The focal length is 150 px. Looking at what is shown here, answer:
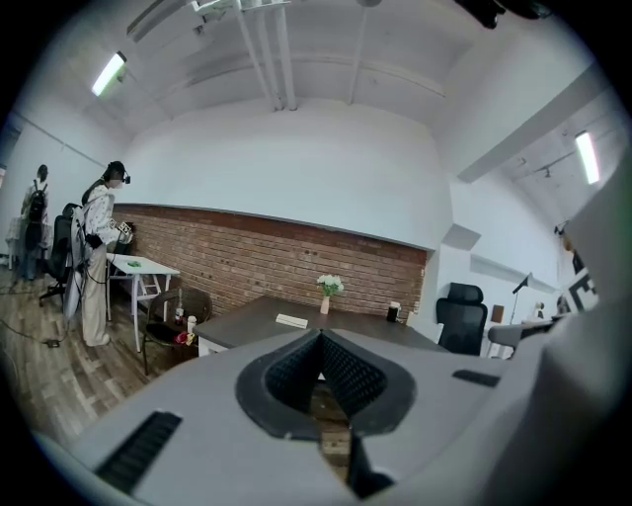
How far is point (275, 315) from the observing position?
32.25 inches

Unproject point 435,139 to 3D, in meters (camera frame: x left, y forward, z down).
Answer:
(-1.390, 1.227, -1.350)

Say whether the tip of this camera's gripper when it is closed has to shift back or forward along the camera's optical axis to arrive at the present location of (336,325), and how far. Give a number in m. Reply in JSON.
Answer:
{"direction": "forward", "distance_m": 0.737}

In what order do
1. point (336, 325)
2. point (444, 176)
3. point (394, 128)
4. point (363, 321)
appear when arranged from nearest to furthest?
point (336, 325)
point (363, 321)
point (444, 176)
point (394, 128)

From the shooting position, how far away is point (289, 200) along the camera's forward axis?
1.18 m

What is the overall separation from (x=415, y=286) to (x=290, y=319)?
116.1cm

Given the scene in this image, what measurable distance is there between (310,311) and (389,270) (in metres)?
0.78

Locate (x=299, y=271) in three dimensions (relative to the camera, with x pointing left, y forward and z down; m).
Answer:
(0.159, 1.256, 0.149)

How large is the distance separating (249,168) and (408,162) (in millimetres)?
1548

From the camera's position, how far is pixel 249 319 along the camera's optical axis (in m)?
0.68

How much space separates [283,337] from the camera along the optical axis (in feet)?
0.31

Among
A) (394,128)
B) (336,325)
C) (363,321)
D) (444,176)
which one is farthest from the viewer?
(394,128)

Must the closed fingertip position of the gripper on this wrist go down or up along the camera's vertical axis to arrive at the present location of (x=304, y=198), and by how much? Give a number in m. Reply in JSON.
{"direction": "up", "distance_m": 0.512}

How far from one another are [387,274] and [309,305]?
0.73 meters

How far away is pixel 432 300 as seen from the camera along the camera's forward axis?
1.06 metres

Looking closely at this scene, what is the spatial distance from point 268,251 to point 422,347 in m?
1.30

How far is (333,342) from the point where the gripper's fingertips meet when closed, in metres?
0.02

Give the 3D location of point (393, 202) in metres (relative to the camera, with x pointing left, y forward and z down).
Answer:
(-0.649, 1.174, -0.448)

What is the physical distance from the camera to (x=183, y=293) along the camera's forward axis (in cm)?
99.9

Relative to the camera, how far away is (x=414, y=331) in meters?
0.87

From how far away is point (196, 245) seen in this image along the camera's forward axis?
1283 millimetres

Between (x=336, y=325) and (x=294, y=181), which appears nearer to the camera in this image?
(x=336, y=325)

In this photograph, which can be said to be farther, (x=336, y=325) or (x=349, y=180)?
(x=349, y=180)

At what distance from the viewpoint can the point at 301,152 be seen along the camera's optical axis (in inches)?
48.40

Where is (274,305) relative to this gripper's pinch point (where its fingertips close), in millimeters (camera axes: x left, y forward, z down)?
(322, 893, 317)

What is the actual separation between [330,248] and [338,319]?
0.59m

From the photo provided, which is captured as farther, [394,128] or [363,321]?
[394,128]
